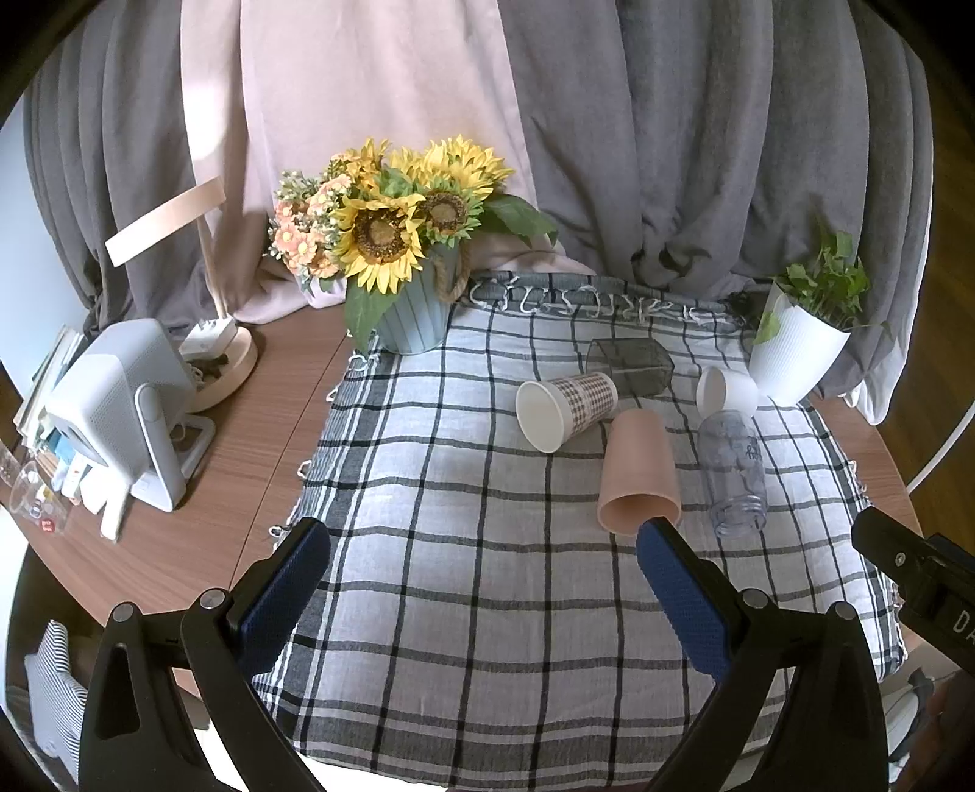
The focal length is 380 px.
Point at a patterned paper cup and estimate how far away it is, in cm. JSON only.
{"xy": [567, 406], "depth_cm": 34.6}
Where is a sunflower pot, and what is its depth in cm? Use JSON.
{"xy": [415, 311], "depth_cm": 44.0}
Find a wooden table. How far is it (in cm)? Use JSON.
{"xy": [232, 476], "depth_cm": 36.4}
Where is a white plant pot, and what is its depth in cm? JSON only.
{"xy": [793, 354], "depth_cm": 37.5}
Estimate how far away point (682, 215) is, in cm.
44.2
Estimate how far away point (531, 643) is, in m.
0.254
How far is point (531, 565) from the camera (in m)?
0.302
